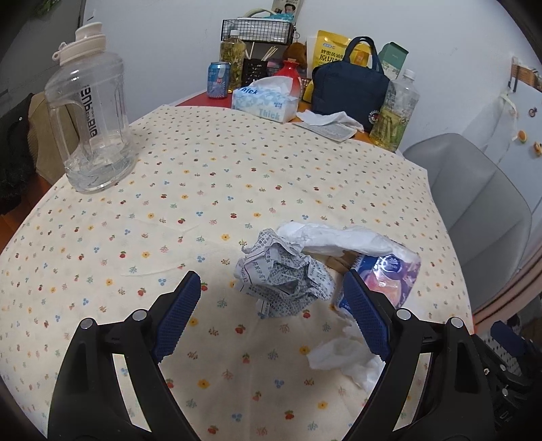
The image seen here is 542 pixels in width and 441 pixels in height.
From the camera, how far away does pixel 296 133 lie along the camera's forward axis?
0.401 m

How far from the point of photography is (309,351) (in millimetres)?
136

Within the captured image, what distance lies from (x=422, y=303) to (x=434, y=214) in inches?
8.51

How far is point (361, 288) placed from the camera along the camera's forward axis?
91 millimetres

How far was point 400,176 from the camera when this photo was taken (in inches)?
14.46

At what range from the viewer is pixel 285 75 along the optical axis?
47.4 cm

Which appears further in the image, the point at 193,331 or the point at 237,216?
the point at 237,216

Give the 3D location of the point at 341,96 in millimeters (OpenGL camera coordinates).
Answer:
(193, 326, -475)

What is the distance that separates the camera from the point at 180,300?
0.084 meters

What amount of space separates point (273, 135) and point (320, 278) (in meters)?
0.317

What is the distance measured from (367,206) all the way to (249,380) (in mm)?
257

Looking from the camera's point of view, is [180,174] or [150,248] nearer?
[150,248]

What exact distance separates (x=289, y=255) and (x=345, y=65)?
56.6 centimetres

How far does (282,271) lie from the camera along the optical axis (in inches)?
4.75

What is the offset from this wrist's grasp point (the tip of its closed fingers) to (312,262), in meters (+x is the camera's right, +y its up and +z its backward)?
(0.028, 0.005, -0.002)

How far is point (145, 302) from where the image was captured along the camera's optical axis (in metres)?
0.139

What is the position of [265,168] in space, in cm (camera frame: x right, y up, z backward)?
(-0.8, 6.9, -28.9)

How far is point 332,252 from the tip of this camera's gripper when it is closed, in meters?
0.055

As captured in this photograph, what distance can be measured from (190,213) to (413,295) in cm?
26.5

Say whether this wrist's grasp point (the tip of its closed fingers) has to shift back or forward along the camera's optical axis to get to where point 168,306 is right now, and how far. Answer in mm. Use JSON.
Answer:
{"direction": "back", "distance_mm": 55}

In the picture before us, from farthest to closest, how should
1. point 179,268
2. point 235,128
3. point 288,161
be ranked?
1. point 235,128
2. point 288,161
3. point 179,268

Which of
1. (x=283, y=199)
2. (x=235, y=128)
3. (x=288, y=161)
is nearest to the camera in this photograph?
(x=283, y=199)

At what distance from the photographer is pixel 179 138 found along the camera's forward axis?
326 millimetres

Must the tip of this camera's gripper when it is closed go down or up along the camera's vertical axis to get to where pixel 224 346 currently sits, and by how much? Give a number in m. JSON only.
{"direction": "down", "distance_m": 0.060}

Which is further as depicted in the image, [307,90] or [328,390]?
[307,90]

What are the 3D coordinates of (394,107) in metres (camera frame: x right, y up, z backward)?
(0.302, 0.269, -0.393)

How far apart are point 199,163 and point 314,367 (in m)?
0.280
